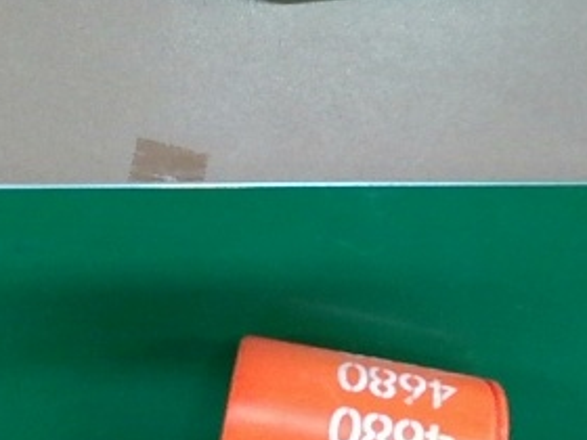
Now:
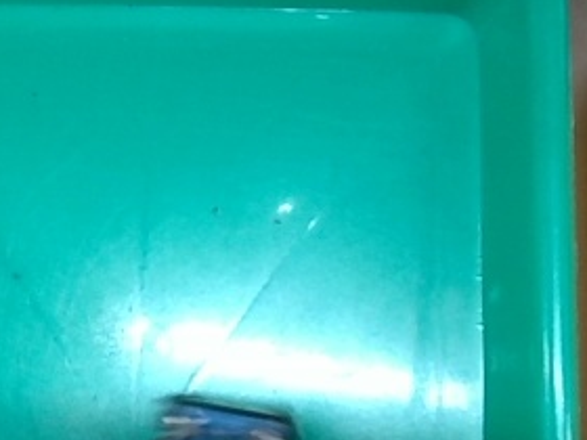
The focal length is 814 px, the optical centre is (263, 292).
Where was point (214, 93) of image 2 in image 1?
out of view
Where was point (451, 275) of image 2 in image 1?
out of view
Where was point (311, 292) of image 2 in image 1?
out of view
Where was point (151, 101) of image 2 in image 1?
out of view
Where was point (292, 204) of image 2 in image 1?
out of view
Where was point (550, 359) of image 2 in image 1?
out of view
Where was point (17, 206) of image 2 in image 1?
out of view
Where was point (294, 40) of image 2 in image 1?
out of view
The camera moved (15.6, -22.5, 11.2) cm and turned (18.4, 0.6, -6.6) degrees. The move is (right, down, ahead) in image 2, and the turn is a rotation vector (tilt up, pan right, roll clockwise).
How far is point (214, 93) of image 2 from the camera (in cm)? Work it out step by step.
In image 1: out of view, so can't triangulate
Depth ≈ 26.4 cm
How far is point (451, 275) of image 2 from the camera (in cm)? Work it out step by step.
In image 1: out of view, so can't triangulate
Depth ≈ 25.3 cm
